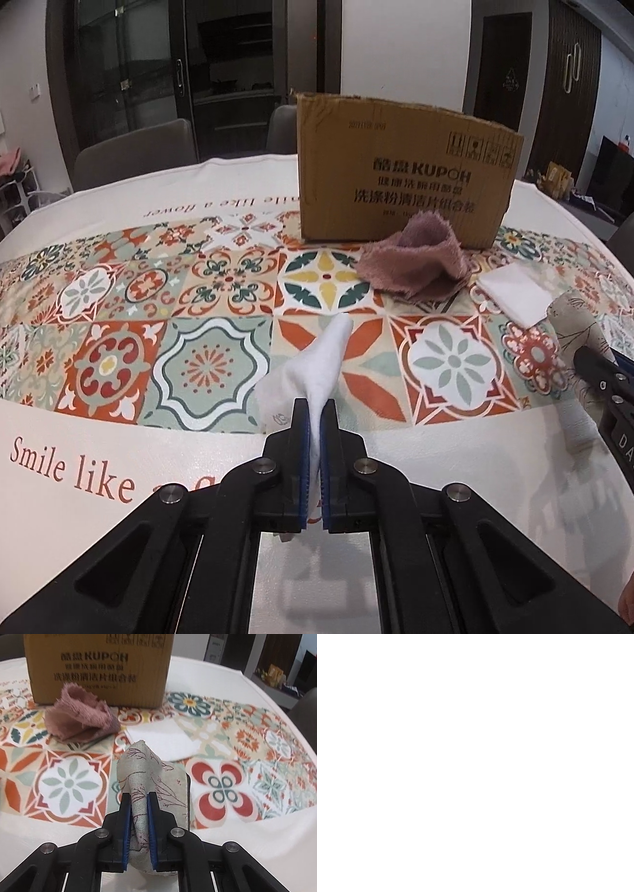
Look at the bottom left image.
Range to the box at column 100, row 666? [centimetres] 22.3
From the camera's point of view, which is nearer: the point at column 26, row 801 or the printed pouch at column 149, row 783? printed pouch at column 149, row 783
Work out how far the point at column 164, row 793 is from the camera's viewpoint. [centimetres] 12.3
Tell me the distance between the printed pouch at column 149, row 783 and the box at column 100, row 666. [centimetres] 20.0
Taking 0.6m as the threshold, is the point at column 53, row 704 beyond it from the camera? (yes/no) No.
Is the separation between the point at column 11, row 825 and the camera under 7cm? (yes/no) No.
